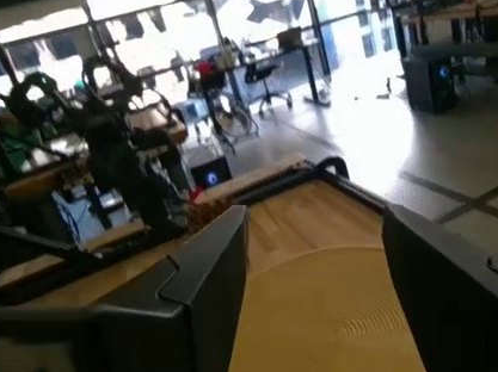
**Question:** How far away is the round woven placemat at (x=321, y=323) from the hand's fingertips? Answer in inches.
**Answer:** 17.0

